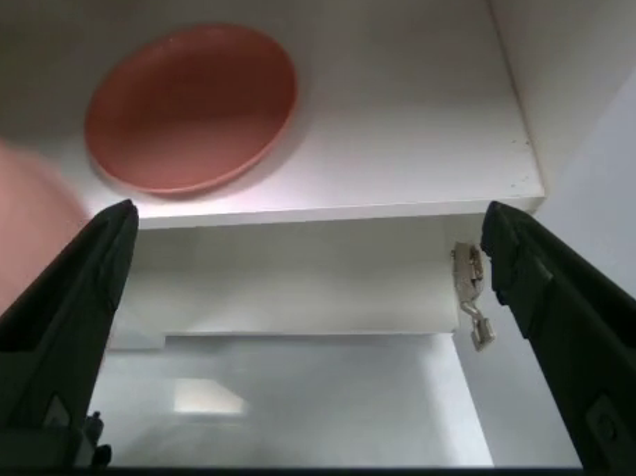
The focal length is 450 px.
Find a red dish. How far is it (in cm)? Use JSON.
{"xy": [192, 103], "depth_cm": 33.1}
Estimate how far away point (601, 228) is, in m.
0.222
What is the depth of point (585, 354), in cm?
8.2
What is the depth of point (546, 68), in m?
0.255
